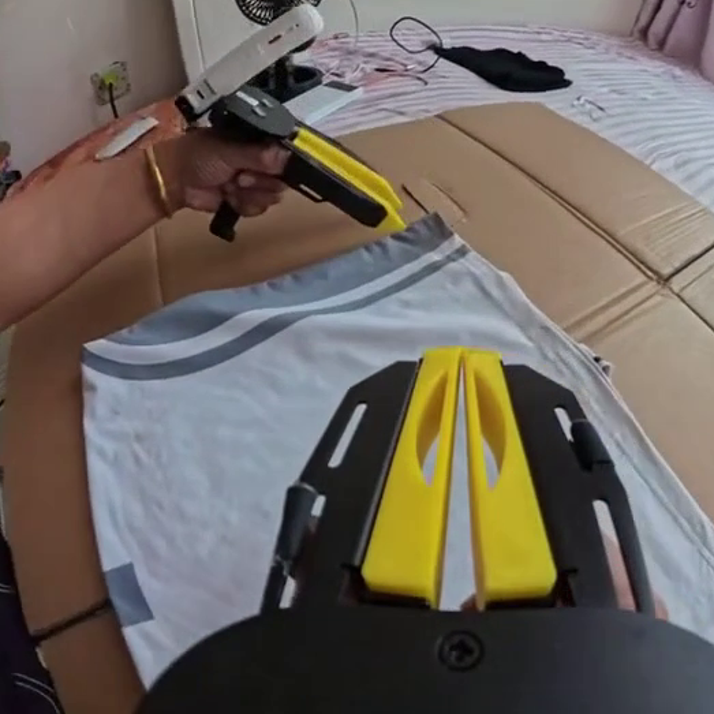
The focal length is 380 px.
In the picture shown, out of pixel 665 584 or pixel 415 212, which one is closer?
pixel 665 584

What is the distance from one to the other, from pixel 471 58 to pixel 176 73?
3.373 feet

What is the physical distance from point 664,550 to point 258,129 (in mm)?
519

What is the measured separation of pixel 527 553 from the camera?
0.058 meters

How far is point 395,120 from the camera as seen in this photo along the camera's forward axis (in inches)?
29.45

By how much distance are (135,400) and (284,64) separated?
1005 mm

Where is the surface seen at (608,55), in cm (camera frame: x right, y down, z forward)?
(104.2, -141.6, 116.0)

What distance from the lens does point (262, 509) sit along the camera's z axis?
12.40 inches

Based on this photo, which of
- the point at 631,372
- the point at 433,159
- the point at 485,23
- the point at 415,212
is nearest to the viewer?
the point at 631,372

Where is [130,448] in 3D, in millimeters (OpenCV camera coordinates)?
(-236, 90, 361)

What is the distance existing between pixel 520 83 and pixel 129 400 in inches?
47.41

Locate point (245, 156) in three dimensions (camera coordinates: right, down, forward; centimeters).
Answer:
(-11.1, -18.0, 32.6)

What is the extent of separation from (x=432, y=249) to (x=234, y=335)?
25.5 centimetres

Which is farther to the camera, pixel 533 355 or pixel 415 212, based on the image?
pixel 415 212

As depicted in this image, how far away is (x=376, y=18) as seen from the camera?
1.108 metres

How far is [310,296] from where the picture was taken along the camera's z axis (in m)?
0.438

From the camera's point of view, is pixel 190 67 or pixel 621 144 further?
pixel 190 67

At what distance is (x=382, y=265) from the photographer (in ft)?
1.488

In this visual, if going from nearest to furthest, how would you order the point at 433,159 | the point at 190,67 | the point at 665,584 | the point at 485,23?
the point at 665,584 < the point at 433,159 < the point at 190,67 < the point at 485,23

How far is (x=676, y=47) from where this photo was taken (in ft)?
4.113

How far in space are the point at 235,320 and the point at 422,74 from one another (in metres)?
0.962

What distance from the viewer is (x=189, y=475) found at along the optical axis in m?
0.340

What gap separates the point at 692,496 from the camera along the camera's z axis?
10.07 inches
